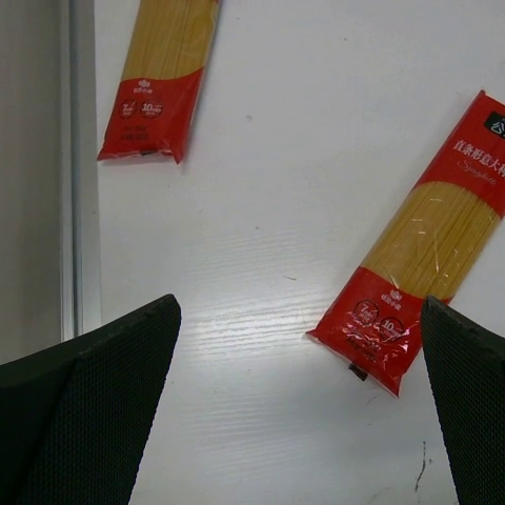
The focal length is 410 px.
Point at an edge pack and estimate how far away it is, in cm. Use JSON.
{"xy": [161, 79], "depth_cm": 39.2}
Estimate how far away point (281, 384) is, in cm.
35.7
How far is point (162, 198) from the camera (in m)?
0.396
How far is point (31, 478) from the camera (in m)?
0.073
